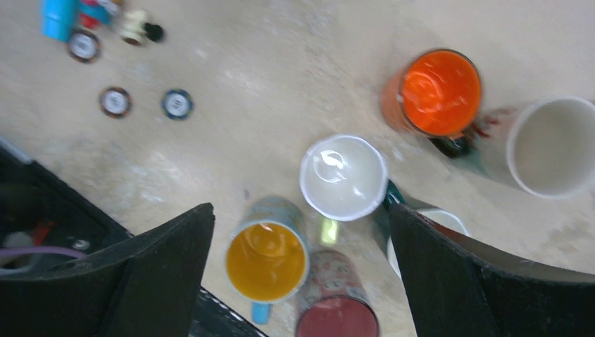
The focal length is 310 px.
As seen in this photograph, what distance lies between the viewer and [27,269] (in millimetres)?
401

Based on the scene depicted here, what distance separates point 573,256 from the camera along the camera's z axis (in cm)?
42.9

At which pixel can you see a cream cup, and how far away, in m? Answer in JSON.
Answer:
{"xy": [554, 144], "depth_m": 0.312}

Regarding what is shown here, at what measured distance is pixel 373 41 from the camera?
384 millimetres

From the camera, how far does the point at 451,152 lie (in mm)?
343

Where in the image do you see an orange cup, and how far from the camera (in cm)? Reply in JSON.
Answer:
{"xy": [435, 92], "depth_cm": 38.2}

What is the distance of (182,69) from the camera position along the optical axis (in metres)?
0.382

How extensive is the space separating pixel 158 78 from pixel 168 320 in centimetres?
35.7

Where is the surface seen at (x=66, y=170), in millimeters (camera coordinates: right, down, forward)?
(-310, -3, 394)

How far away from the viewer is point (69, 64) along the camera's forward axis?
37.7cm

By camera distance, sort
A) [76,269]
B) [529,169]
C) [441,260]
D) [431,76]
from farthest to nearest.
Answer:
[431,76] > [529,169] > [441,260] > [76,269]

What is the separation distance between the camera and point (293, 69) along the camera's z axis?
38.6 centimetres

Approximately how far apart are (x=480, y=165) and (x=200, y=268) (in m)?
0.307

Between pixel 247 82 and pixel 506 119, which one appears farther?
pixel 247 82

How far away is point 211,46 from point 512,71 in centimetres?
38.9

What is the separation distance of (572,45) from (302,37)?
350mm

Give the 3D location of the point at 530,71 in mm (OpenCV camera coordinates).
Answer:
(298, -133, 394)

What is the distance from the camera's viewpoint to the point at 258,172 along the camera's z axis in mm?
401

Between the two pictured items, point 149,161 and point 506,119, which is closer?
point 506,119
